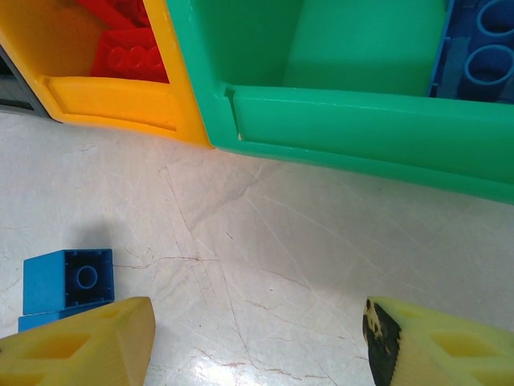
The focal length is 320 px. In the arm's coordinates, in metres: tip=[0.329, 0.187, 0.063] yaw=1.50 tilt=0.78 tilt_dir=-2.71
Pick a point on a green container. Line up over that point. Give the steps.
Green container: at (318, 82)
Where the gripper would land: (308, 295)
Error right in the image ≈ 0.011 m
Error up in the image ≈ 0.095 m
Image right, in the arm's axes = (cos(yaw), sin(yaw)) = (cos(1.50), sin(1.50)) = (0.071, 0.997)
Image up, in the arm's axes = (-sin(yaw), cos(yaw)) = (-0.997, 0.071)
Move = error right × image right + error up × image up = 0.011 × (0.071, 0.997) + 0.095 × (-0.997, 0.071) = (-0.094, 0.018) m
Target = tip + move = (0.329, 0.187) + (-0.094, 0.018) = (0.235, 0.205) m
Distance to move = √((-0.094)² + 0.018²) = 0.096 m
Lined up before moving (within 0.02 m)? 0.096 ≥ 0.02, so no
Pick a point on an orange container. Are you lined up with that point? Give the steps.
Orange container: at (49, 36)
Where the gripper would land: (308, 295)
Error right in the image ≈ -0.124 m
Error up in the image ≈ 0.136 m
Image right, in the arm's axes = (cos(yaw), sin(yaw)) = (cos(1.50), sin(1.50)) = (0.071, 0.997)
Image up, in the arm's axes = (-sin(yaw), cos(yaw)) = (-0.997, 0.071)
Move = error right × image right + error up × image up = -0.124 × (0.071, 0.997) + 0.136 × (-0.997, 0.071) = (-0.144, -0.114) m
Target = tip + move = (0.329, 0.187) + (-0.144, -0.114) = (0.185, 0.073) m
Distance to move = √((-0.144)² + (-0.114)²) = 0.184 m
Lined up (within 0.02 m)? 0.184 ≥ 0.02, so no
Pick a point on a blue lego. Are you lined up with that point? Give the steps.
Blue lego: at (68, 279)
Where the gripper would land: (308, 295)
Error right in the image ≈ -0.127 m
Error up in the image ≈ 0.005 m
Image right, in the arm's axes = (cos(yaw), sin(yaw)) = (cos(1.50), sin(1.50)) = (0.071, 0.997)
Image up, in the arm's axes = (-sin(yaw), cos(yaw)) = (-0.997, 0.071)
Move = error right × image right + error up × image up = -0.127 × (0.071, 0.997) + 0.005 × (-0.997, 0.071) = (-0.014, -0.126) m
Target = tip + move = (0.329, 0.187) + (-0.014, -0.126) = (0.315, 0.061) m
Distance to move = √((-0.014)² + (-0.126)²) = 0.127 m
Lined up (within 0.02 m)? 0.127 ≥ 0.02, so no
